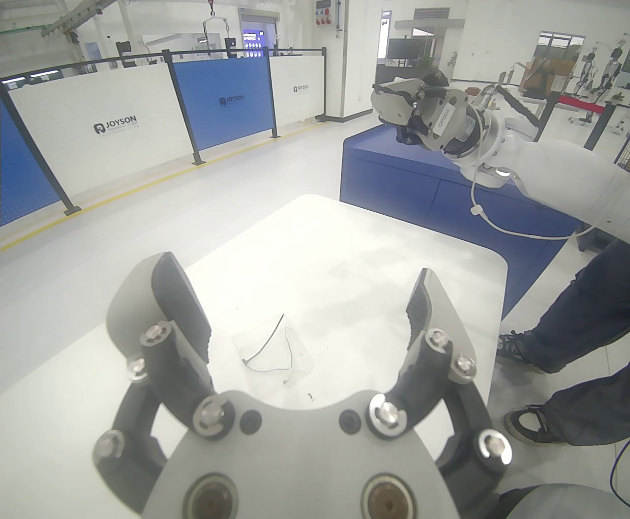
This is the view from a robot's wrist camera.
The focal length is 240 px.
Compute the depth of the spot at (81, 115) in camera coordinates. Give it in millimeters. 1978
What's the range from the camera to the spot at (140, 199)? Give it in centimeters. 233.1
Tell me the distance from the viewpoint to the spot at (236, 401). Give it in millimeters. 63
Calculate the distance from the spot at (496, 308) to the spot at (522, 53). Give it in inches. 243.9
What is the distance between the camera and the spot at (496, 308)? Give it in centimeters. 42.6
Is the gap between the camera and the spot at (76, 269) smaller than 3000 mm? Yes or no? yes
